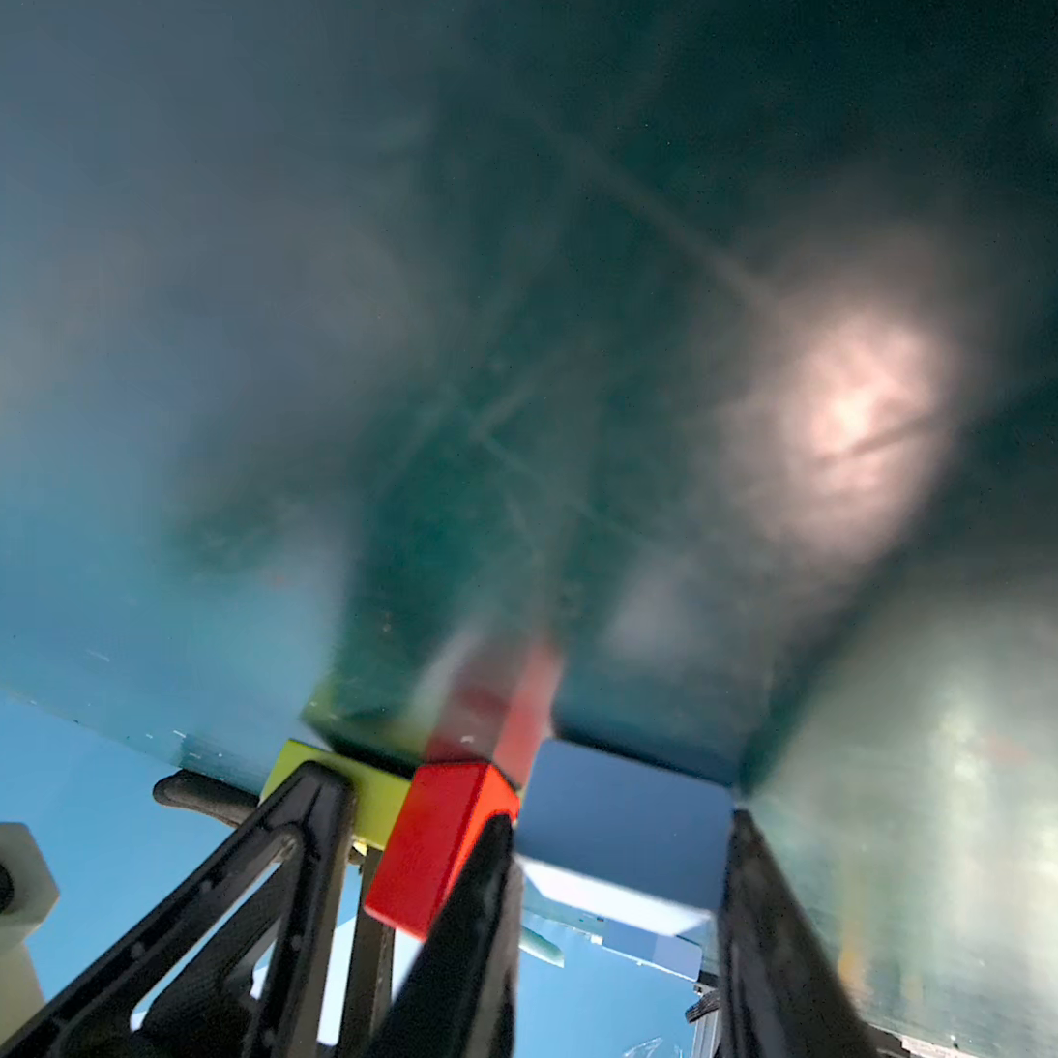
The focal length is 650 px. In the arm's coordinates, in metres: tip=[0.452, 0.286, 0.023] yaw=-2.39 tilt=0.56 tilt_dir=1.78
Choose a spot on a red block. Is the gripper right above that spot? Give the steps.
Red block: at (461, 795)
Where the gripper would land: (621, 890)
Error right in the image ~ -0.035 m
Error up in the image ~ -0.032 m (measured parallel to the ground, though from here the point appears above the landing spot)
Image right, in the arm's axes = (cos(yaw), sin(yaw)) = (cos(-2.39), sin(-2.39)) = (-0.731, -0.683)
Image up, in the arm's axes = (-sin(yaw), cos(yaw)) = (0.683, -0.731)
Move = error right * image right + error up * image up = -0.035 * (-0.731, -0.683) + (-0.032) * (0.683, -0.731) = (0.004, 0.047) m
Goal = tip + move = (0.452, 0.286) + (0.004, 0.047) = (0.456, 0.333) m
Distance to move = sqrt(0.004**2 + 0.047**2) = 0.047 m
Lined up (within 0.02 m)? 0.047 >= 0.02, so no
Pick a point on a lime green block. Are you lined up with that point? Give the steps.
Lime green block: at (377, 786)
Where the gripper would land: (621, 890)
Error right in the image ~ -0.062 m
Error up in the image ~ -0.059 m (measured parallel to the ground, though from here the point appears above the landing spot)
Image right, in the arm's axes = (cos(yaw), sin(yaw)) = (cos(-2.39), sin(-2.39)) = (-0.731, -0.683)
Image up, in the arm's axes = (-sin(yaw), cos(yaw)) = (0.683, -0.731)
Move = error right * image right + error up * image up = -0.062 * (-0.731, -0.683) + (-0.059) * (0.683, -0.731) = (0.005, 0.085) m
Goal = tip + move = (0.452, 0.286) + (0.005, 0.085) = (0.457, 0.371) m
Distance to move = sqrt(0.005**2 + 0.085**2) = 0.085 m
Lined up (within 0.02 m)? 0.085 >= 0.02, so no
